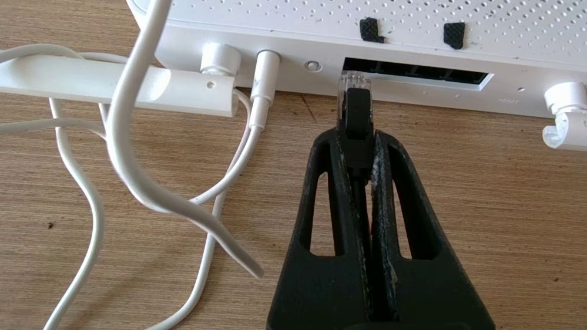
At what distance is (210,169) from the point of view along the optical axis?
15.1 cm

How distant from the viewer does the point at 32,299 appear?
0.133m

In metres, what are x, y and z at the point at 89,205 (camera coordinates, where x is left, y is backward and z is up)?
(0.074, -0.146, -0.015)

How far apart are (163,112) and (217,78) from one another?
0.132 feet

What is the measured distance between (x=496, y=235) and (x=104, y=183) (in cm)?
15.0

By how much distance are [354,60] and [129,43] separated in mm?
101

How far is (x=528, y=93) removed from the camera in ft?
0.476

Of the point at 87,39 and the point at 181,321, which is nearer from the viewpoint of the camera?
the point at 181,321

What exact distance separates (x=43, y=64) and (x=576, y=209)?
0.673ft

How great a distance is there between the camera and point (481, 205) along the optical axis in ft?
0.479

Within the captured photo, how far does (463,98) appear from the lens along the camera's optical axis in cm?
15.4

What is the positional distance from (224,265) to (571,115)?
0.449 feet

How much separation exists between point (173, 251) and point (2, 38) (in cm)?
12.4

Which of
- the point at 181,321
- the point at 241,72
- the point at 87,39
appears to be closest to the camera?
the point at 181,321

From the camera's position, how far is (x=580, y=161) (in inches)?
6.02

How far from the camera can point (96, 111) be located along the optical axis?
0.161 metres

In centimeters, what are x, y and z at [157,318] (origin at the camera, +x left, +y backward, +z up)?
(4.5, -13.1, -5.1)

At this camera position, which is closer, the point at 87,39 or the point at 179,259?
the point at 179,259

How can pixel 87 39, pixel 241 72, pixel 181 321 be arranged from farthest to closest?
1. pixel 87 39
2. pixel 241 72
3. pixel 181 321

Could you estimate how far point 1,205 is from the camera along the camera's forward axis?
0.146m

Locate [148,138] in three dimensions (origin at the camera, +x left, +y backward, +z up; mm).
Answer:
(57, -157, 11)

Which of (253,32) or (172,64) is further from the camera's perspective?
(172,64)

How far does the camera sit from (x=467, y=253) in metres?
0.138
